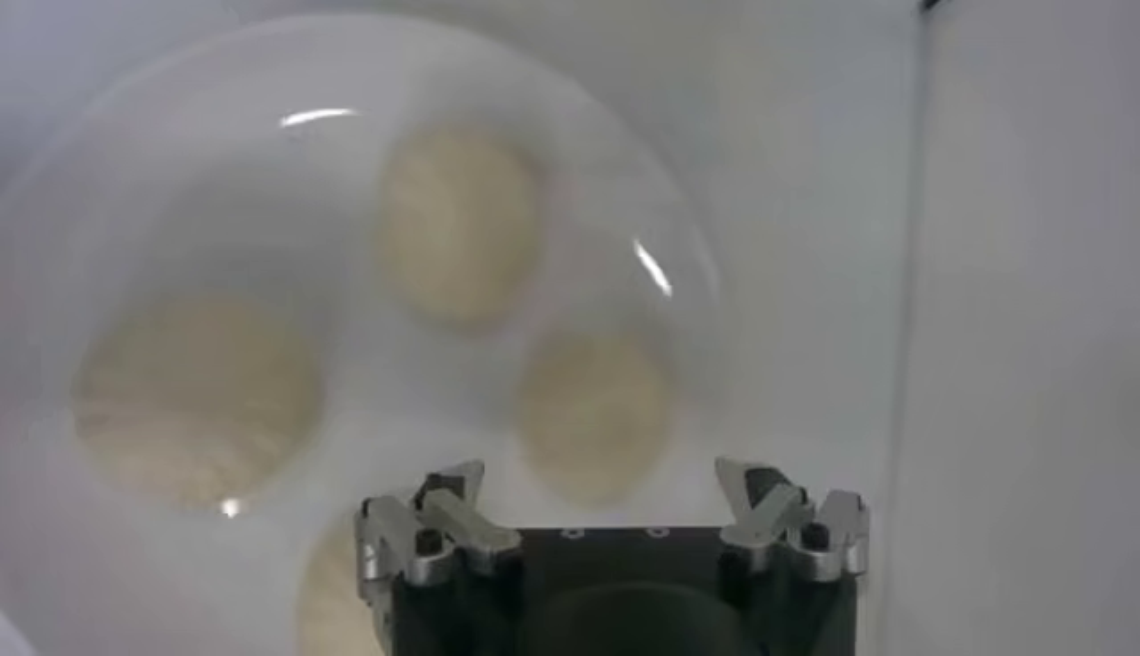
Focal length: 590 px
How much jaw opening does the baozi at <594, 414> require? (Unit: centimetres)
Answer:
That'd be about 8 cm.
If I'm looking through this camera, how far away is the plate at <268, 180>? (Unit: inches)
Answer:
It's 10 in away.
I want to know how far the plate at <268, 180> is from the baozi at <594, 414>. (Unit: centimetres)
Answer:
Around 18 cm.
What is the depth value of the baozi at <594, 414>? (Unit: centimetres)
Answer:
Maybe 30 cm.
